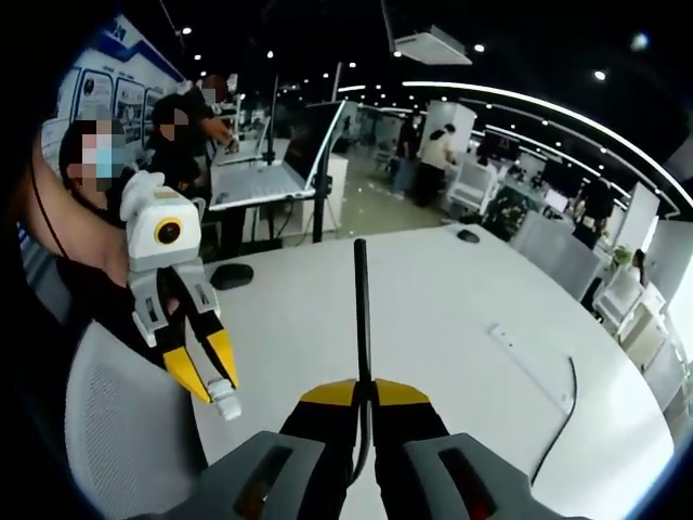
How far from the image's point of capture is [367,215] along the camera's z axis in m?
2.821

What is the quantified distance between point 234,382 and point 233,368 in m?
0.012

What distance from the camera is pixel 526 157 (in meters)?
2.800

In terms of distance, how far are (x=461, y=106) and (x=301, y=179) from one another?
5.074 metres

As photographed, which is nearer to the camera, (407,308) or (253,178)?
(407,308)

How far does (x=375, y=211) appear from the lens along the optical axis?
297.0cm

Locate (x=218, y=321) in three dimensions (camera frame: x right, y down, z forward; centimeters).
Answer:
(-12.3, 4.6, 17.2)

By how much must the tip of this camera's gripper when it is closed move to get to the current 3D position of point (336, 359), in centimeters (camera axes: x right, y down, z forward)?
(-3.8, 8.3, 22.5)

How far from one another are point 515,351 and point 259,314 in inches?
21.56

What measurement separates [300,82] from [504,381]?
5576 mm

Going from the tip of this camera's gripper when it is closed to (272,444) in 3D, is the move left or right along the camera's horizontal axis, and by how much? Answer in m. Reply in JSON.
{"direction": "left", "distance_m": 0.028}

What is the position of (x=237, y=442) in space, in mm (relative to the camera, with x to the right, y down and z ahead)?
(-157, 227, 204)

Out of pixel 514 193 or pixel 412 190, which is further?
pixel 412 190

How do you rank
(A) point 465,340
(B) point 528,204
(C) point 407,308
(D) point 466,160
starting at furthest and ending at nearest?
(D) point 466,160, (B) point 528,204, (C) point 407,308, (A) point 465,340

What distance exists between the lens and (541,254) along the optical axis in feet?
2.582

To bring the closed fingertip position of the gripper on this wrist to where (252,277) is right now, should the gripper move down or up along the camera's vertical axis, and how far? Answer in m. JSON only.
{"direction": "up", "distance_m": 0.043}

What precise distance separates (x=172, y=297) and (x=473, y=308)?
0.578m

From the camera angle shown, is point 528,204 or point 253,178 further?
point 528,204

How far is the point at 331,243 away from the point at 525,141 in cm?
514.2

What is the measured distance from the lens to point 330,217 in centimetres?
217.0

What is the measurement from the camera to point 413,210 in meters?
3.274

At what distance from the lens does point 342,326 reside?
408mm

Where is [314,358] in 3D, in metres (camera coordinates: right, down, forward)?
(-0.069, 0.142, 0.344)

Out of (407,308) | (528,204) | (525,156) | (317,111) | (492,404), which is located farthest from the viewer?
(525,156)

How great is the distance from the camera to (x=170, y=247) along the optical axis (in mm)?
149

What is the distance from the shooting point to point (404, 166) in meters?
3.650

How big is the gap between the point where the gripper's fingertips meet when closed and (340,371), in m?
0.231
